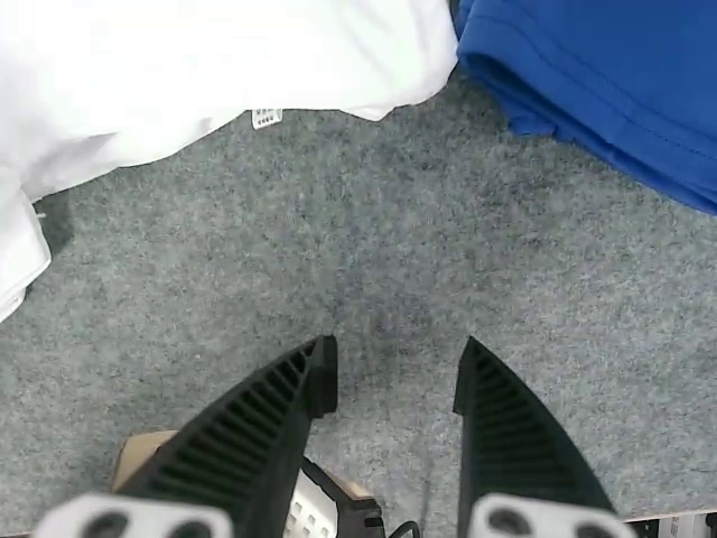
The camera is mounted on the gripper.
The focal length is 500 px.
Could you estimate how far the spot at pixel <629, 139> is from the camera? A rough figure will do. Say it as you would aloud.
Nineteen centimetres
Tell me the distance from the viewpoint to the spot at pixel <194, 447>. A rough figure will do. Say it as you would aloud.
Nine centimetres
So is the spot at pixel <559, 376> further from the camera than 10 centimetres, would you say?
Yes
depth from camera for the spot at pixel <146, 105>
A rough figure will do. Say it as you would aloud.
Twenty centimetres
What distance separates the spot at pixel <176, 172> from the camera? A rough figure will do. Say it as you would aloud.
Twenty-two centimetres
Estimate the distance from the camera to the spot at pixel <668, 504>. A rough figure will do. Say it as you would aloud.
Twenty-eight centimetres
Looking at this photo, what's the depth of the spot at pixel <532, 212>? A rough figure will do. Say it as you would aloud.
Twenty-two centimetres
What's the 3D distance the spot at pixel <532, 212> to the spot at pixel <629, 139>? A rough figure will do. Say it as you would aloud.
Five centimetres
